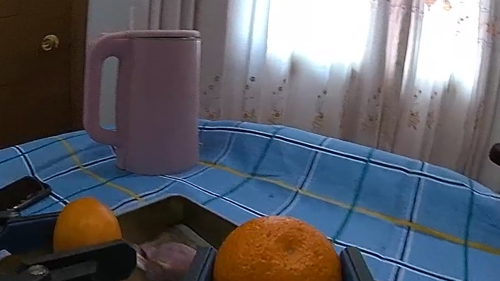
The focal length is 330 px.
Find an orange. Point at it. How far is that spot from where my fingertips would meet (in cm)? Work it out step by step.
Where the fingertips would meet: pixel (278, 260), depth ~ 12.9 cm
Orange: pixel (276, 268), depth ~ 9.9 cm
Ahead = object depth - fingertip depth = 9.9 - 12.9 = -3.0 cm
Right of the fingertips ~ -0.1 cm
Down from the fingertips ~ -0.6 cm
Straight-line distance = sqrt(ahead**2 + right**2 + down**2) = sqrt((-3.0)**2 + (-0.1)**2 + (-0.6)**2) = 3.1 cm
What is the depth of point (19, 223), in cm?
12.1
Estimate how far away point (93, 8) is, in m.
0.868
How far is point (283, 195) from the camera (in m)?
0.435
